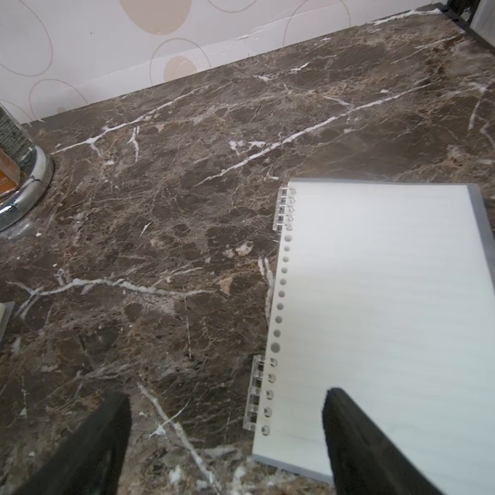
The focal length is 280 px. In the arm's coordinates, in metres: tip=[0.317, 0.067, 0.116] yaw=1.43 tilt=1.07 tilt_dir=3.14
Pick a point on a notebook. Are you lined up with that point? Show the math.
Notebook: pixel (391, 318)
Spot straight below the gripper: (265, 423)
Gap right in the picture ≈ 0.091 m
Gap up in the picture ≈ 0.058 m
Picture right, in the arm's axes = (cos(yaw), sin(yaw)) = (cos(1.43), sin(1.43)) = (0.140, 0.990)
Picture up, in the arm's axes = (-sin(yaw), cos(yaw)) = (-0.990, 0.140)
Move = gap right × picture right + gap up × picture up = 0.091 × (0.140, 0.990) + 0.058 × (-0.990, 0.140) = (-0.045, 0.098) m
Goal = tip + move = (0.317, 0.067) + (-0.045, 0.098) = (0.272, 0.165) m
Length of the move = √((-0.045)² + 0.098²) = 0.108 m
Lined up (within 0.02 m)? 0.108 ≥ 0.02, so no
